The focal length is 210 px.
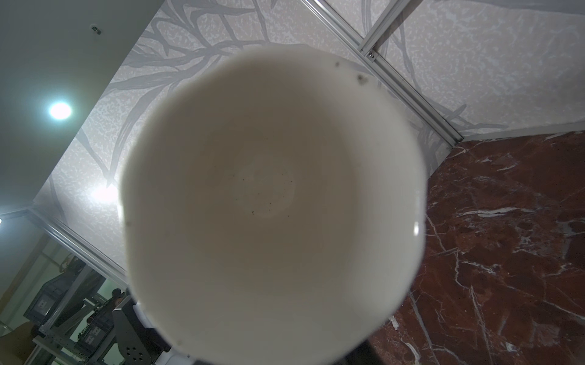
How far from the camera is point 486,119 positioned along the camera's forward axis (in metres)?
0.533

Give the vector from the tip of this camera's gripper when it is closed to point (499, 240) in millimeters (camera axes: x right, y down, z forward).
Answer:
(381, 43, 269)

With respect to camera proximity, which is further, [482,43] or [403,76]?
[403,76]

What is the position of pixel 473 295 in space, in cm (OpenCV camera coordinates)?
(31.6, 17.4, 34.3)

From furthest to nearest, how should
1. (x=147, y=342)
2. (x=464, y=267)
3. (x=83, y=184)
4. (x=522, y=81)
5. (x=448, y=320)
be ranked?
(x=83, y=184) > (x=522, y=81) > (x=464, y=267) > (x=448, y=320) > (x=147, y=342)

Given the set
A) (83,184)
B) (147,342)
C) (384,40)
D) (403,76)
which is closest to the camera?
(147,342)

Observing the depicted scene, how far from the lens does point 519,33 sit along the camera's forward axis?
0.357 meters

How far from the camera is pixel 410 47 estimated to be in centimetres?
52.2

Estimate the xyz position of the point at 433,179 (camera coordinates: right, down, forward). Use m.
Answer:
(0.435, -0.012, 0.601)

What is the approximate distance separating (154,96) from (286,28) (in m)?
0.457

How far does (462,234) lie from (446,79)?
0.363m

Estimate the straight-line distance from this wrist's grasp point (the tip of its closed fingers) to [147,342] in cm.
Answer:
36.3

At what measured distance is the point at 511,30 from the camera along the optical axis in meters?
0.360

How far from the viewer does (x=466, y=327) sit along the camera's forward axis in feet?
1.063

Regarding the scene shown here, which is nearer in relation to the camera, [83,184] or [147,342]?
[147,342]

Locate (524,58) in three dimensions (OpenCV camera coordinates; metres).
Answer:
(0.441, -0.216, 0.378)

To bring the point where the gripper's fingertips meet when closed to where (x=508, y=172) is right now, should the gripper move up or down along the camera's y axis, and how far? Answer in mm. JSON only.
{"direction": "up", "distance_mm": 74}

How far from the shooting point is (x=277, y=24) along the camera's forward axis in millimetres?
628

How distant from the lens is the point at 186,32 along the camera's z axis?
62.5 centimetres

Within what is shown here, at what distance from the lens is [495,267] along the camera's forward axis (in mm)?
342

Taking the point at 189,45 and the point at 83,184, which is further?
the point at 83,184

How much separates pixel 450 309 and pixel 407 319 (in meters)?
0.083

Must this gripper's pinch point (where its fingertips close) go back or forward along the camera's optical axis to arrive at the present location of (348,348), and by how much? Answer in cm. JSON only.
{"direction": "back", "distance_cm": 3.7}

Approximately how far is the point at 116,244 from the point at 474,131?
1168 mm

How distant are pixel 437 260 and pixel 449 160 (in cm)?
31.1

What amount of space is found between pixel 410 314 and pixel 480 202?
268mm

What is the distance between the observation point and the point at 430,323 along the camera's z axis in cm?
37.0
